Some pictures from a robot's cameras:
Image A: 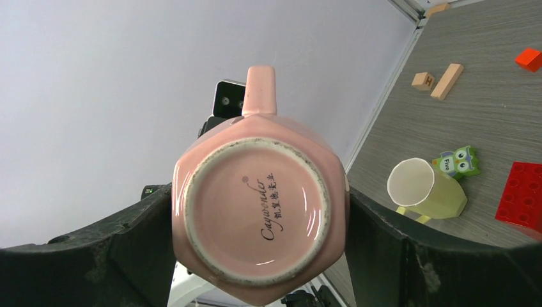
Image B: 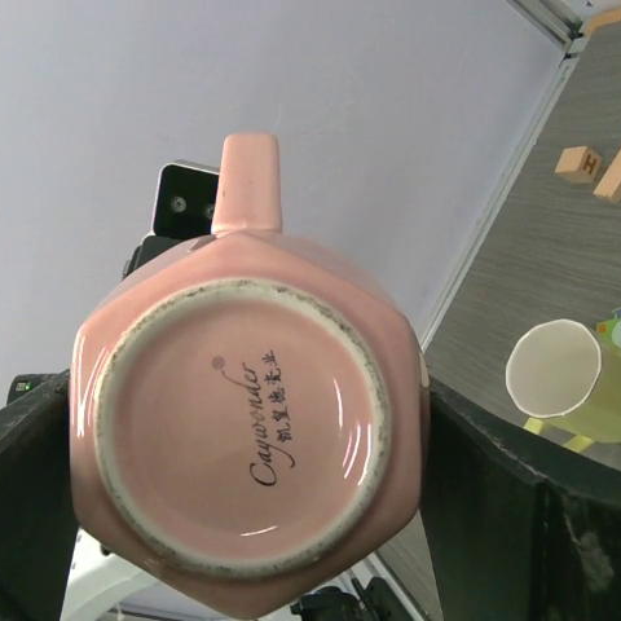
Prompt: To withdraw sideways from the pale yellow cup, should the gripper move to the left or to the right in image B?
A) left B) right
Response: A)

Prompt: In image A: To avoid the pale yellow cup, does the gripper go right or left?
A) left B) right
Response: A)

